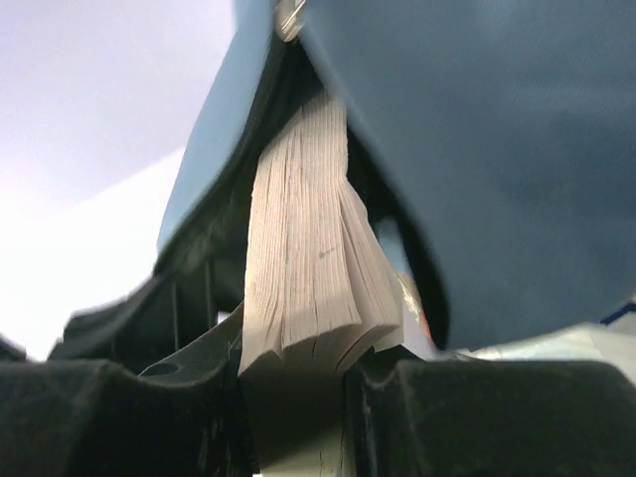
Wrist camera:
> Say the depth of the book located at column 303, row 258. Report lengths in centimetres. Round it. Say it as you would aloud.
nine centimetres
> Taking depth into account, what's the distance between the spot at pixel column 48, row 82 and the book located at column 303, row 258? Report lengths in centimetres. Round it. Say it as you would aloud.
sixty-eight centimetres
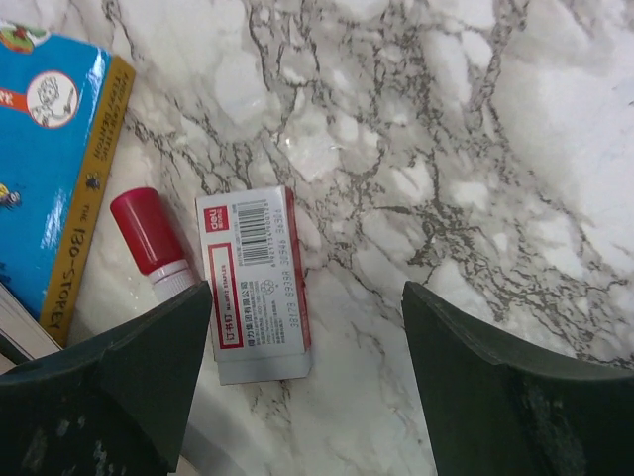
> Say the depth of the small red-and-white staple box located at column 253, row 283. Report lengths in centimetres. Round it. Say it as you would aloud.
sixteen centimetres
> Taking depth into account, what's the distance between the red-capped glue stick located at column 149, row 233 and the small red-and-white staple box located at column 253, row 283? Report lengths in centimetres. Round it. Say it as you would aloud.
five centimetres
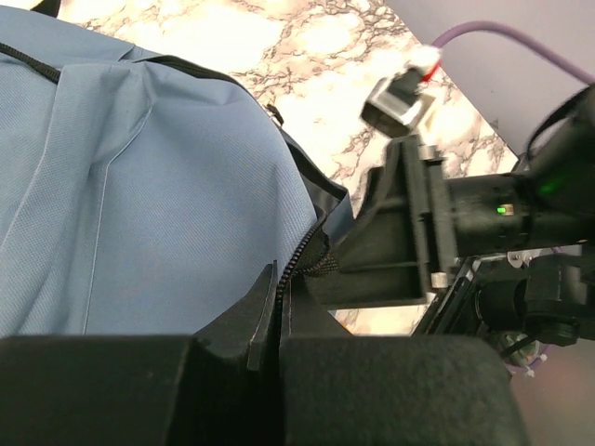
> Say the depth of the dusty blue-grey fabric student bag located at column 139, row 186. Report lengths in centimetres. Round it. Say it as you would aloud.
twenty-four centimetres
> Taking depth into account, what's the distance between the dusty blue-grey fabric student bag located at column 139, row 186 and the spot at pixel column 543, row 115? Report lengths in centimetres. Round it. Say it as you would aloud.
sixty centimetres
